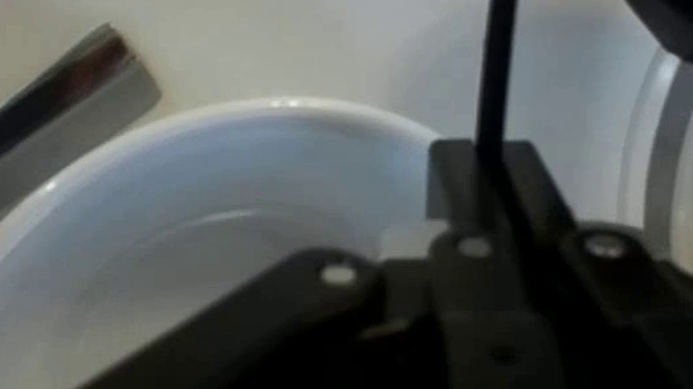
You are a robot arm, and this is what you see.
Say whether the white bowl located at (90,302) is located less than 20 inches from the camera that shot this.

Yes.

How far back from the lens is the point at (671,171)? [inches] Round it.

9 inches.

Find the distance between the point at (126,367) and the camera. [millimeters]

106 millimeters.

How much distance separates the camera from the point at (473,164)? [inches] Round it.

6 inches.

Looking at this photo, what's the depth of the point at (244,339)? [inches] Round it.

4 inches.

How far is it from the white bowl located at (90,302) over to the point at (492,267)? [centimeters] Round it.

10 centimeters.

